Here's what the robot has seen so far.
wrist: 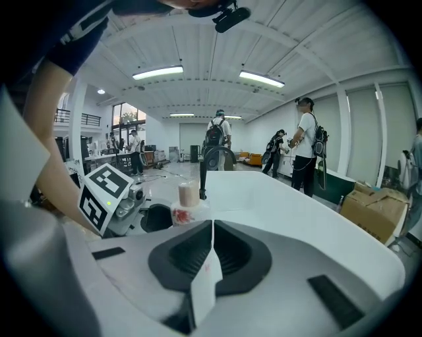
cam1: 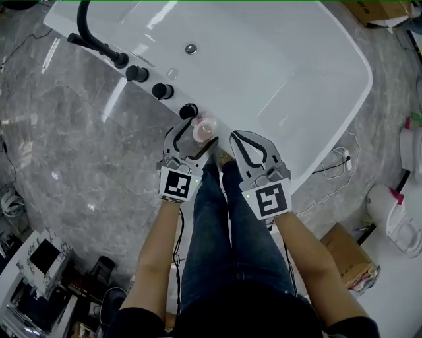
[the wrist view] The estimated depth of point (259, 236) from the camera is 0.07 m.
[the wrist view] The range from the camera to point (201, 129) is 5.05 m.
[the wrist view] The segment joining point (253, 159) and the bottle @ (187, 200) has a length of 4.74 m.
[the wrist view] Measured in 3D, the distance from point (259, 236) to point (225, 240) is 0.03 m.
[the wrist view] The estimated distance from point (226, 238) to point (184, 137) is 5.47 m.
